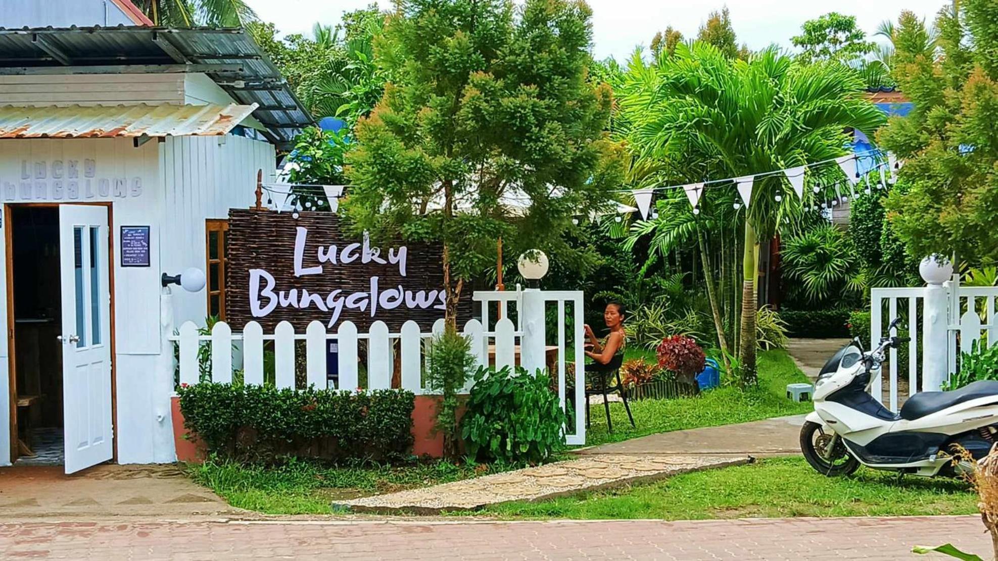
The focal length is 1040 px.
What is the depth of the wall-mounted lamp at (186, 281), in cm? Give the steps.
Opposite edges: (161, 280), (206, 280)
Real span ≈ 36.3 cm
Span in pixels = 206 - 161 = 45 px
Depth = focal length · real span / span in pixels = 1040 · 36.3 / 45 = 838.9 cm
